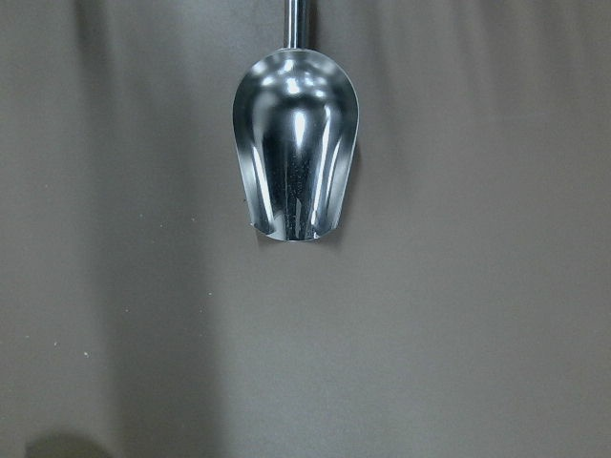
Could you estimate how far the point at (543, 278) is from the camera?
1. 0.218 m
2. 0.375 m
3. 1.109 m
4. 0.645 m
2
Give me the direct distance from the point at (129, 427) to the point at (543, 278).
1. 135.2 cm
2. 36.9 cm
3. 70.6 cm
2
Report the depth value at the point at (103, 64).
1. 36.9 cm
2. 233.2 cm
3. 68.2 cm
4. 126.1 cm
1
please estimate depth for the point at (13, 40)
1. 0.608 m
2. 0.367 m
2
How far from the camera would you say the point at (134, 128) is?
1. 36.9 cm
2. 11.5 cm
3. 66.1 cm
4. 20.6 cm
1
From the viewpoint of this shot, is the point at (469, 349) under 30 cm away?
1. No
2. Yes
1
